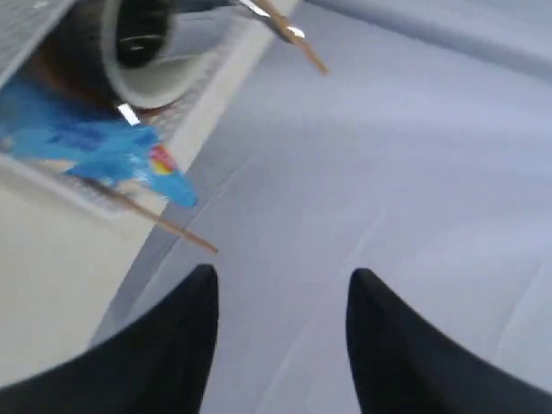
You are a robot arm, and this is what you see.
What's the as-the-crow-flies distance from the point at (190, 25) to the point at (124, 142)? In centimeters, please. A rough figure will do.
approximately 9 cm
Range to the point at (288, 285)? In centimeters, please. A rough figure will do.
approximately 73 cm
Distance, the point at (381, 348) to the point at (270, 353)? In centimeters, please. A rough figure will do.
approximately 64 cm
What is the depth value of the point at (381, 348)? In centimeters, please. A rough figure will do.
approximately 8 cm
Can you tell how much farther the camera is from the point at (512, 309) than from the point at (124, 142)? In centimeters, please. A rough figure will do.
approximately 36 cm
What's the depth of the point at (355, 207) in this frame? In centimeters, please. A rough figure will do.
approximately 75 cm
